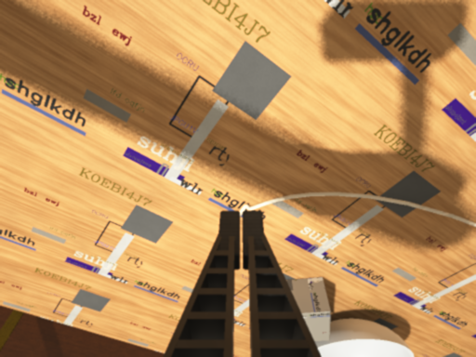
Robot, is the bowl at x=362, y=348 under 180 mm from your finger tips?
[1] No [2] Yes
[1] No
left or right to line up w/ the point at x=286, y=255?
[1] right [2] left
[1] right
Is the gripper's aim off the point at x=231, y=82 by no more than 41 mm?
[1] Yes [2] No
[1] Yes
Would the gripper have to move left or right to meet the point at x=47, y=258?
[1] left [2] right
[1] left
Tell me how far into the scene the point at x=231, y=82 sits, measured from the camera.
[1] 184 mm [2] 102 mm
[1] 184 mm
